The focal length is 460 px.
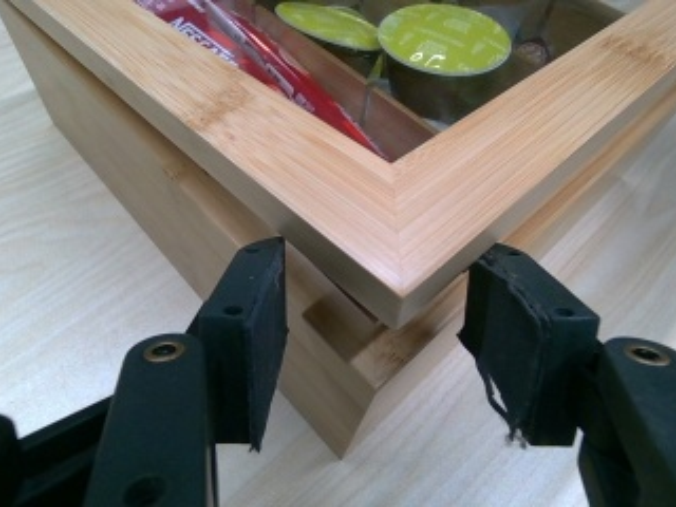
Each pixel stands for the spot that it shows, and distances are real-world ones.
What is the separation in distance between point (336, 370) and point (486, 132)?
0.062 meters

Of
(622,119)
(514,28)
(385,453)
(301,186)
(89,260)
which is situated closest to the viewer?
(301,186)

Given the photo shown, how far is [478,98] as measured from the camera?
182mm

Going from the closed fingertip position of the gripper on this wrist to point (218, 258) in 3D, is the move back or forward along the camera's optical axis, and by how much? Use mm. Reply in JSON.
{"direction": "forward", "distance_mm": 22}

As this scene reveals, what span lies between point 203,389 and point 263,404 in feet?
0.067

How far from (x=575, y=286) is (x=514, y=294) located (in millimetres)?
166

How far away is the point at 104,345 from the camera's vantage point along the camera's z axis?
180mm

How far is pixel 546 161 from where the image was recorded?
9.7cm

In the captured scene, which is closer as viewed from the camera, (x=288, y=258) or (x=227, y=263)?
(x=288, y=258)

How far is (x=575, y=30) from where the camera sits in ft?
0.766

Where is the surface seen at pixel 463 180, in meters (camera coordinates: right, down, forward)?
(0.025, -0.015, 0.093)

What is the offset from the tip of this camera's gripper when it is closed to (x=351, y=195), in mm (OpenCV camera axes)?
(-7, -19, -24)

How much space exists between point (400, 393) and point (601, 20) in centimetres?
20.8

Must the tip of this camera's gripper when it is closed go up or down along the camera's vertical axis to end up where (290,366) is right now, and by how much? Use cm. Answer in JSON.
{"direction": "down", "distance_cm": 2.7}

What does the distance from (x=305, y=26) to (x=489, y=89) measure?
0.079 m

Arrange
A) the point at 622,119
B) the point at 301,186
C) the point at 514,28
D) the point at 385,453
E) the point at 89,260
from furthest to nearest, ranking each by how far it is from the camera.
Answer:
1. the point at 514,28
2. the point at 89,260
3. the point at 385,453
4. the point at 622,119
5. the point at 301,186

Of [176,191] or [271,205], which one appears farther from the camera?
[176,191]

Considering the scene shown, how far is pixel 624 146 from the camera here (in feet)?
0.542

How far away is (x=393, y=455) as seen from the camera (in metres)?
0.167

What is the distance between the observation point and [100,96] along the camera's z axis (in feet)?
0.499

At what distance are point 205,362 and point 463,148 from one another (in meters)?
0.067

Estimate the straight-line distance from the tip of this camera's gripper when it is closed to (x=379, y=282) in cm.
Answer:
3.5

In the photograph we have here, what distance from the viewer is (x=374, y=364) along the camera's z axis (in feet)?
0.306

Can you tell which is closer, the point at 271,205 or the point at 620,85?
the point at 271,205

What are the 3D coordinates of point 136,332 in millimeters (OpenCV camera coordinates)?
(-81, 32, 184)

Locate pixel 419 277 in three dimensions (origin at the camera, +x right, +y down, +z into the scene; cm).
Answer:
(1.4, 0.4, 7.9)

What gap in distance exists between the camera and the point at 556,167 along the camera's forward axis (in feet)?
0.319
